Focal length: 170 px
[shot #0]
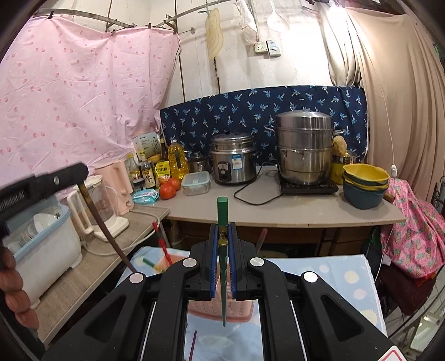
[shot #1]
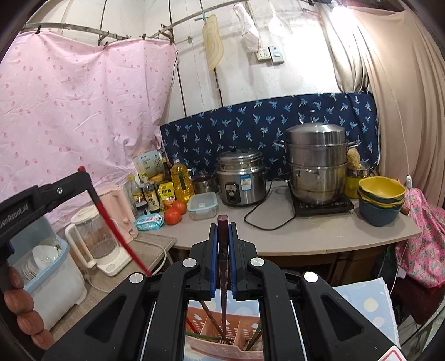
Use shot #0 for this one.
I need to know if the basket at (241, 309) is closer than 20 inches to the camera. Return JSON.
{"value": true}

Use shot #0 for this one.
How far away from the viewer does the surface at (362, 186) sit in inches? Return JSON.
{"value_in": 19.8}

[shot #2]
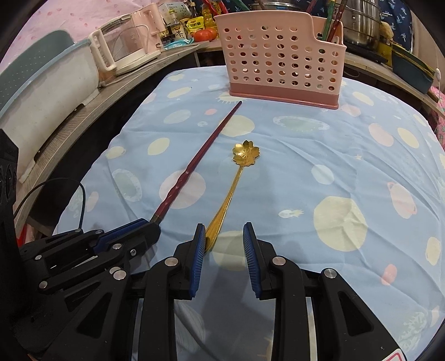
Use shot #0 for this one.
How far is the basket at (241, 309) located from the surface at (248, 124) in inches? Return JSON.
{"value_in": 39.2}

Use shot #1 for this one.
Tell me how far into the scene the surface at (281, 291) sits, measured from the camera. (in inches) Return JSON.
{"value_in": 2.2}

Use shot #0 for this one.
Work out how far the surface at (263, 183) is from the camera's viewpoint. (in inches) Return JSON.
{"value_in": 35.8}

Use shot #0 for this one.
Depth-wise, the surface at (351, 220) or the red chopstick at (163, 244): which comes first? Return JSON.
{"value": "red chopstick at (163, 244)"}

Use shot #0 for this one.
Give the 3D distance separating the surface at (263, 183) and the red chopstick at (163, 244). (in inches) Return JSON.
{"value_in": 27.0}

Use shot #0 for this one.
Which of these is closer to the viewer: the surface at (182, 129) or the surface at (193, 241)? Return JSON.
{"value": "surface at (193, 241)"}

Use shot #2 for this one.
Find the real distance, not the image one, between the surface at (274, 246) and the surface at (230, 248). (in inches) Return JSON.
{"value_in": 1.3}

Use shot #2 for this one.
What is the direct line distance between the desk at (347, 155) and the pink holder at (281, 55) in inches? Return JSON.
{"value_in": 6.3}

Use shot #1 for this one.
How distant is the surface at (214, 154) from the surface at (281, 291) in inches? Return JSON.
{"value_in": 43.0}

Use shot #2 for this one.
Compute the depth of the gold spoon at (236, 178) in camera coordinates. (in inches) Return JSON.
{"value_in": 6.4}

